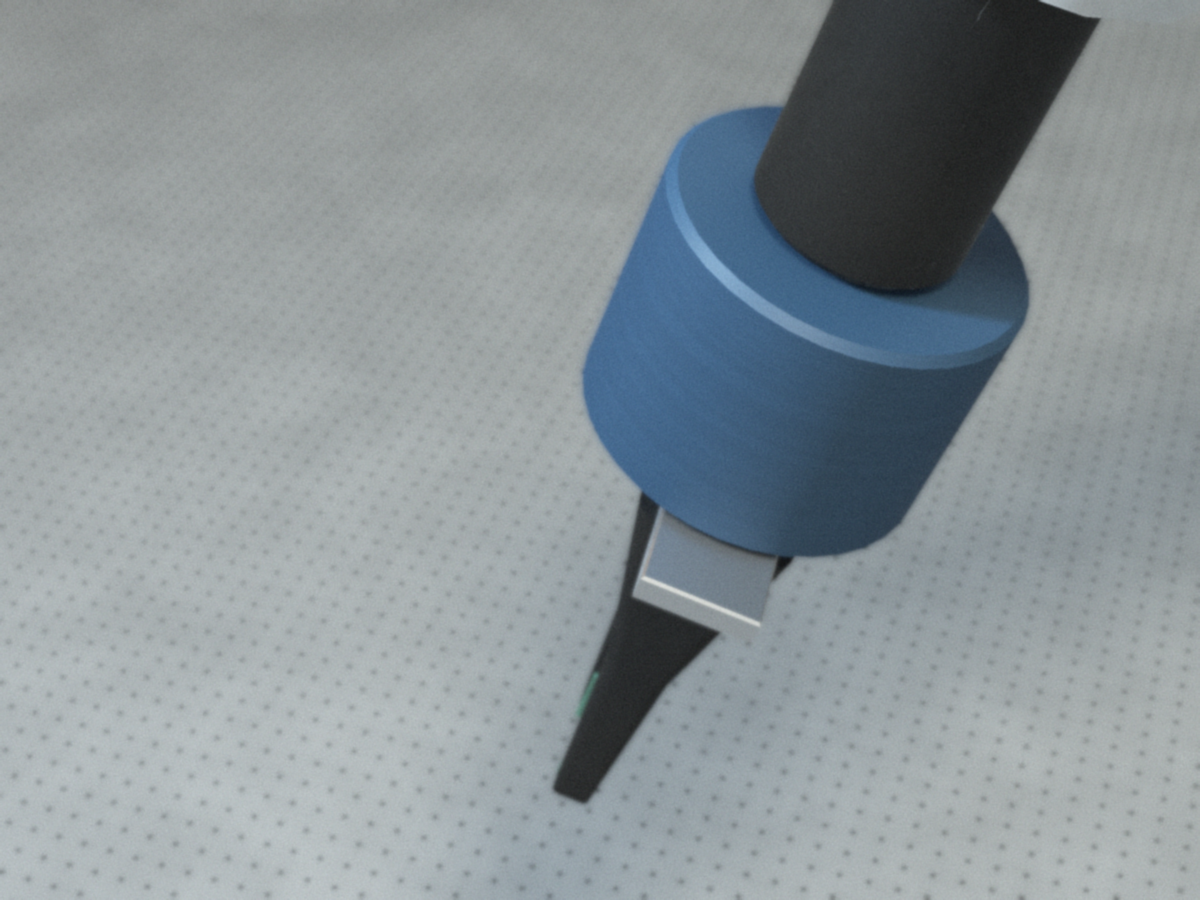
[request] Less than 100 centimetres between the lens and the surface at (x=808, y=23)? Reply YES or NO.
[reply] NO
[request] Less than 70 centimetres between the lens and the surface at (x=978, y=8)? Reply YES or NO.
[reply] YES
[request] Less than 80 centimetres between the lens and the surface at (x=994, y=73)? Reply YES or NO.
[reply] YES
[request] Less than 200 centimetres between the lens and the surface at (x=820, y=562)? Reply YES or NO.
[reply] YES
[request] Less than 18 centimetres between the lens and the surface at (x=730, y=369)? Reply YES or NO.
[reply] NO
